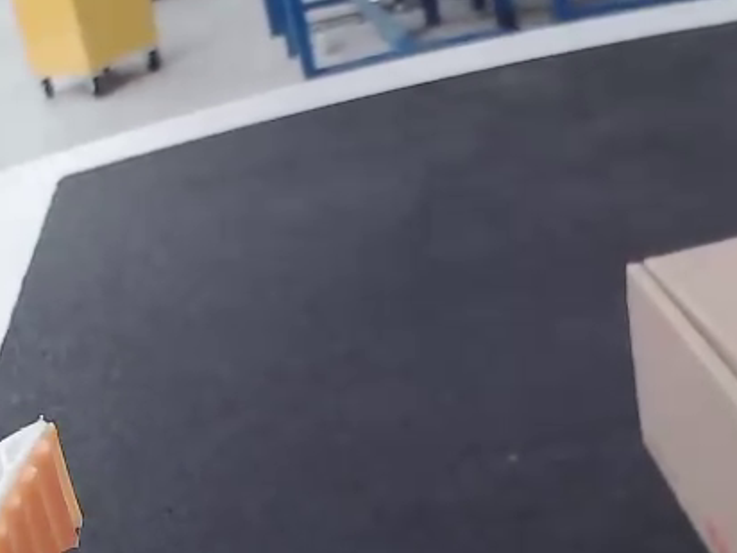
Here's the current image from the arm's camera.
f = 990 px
1. Hey, which is nearer the camera, the spot at pixel (643, 532) or the spot at pixel (675, 36)? Answer in a sentence.
The spot at pixel (643, 532) is nearer the lens.
2. Please tell me the depth of the spot at pixel (532, 233) as seen from the camera. Tell me briefly.
630 mm from the camera.
3. How far does the spot at pixel (38, 54) lie from the point of view of this shot? Answer in a sentence.
It's roughly 5231 mm from the lens.
4. How much distance lies between the spot at pixel (208, 224) and the spot at pixel (648, 238), point to point? Tell me briefly.
Just about 343 mm.
5. Estimate how far from the lens the spot at pixel (208, 224) is. Tell me briefly.
Close to 762 mm.
